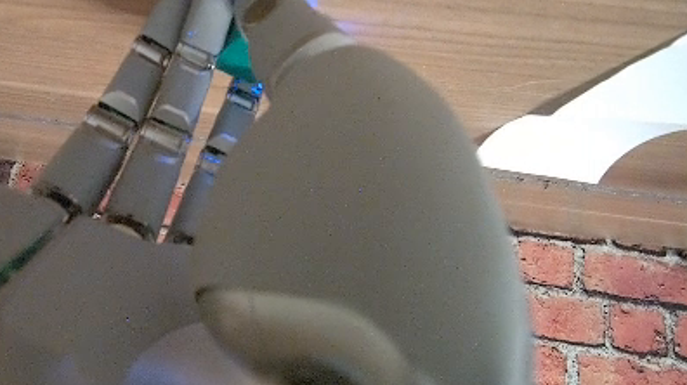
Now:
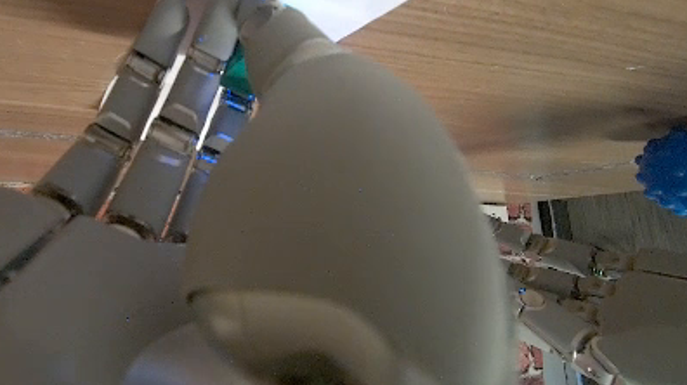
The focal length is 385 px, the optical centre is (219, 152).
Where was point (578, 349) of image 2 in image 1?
out of view
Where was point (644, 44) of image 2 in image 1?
out of view
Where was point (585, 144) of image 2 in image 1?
out of view
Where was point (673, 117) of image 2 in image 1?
out of view
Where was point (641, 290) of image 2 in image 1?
out of view
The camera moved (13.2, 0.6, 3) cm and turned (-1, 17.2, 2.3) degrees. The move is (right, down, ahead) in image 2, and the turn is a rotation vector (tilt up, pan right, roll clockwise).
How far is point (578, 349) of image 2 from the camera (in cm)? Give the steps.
Match in image 1: out of view, so can't triangulate
Estimated depth ≈ 24.2 cm
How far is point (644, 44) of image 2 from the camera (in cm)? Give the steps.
Match in image 1: out of view, so can't triangulate
Estimated depth ≈ 17.4 cm
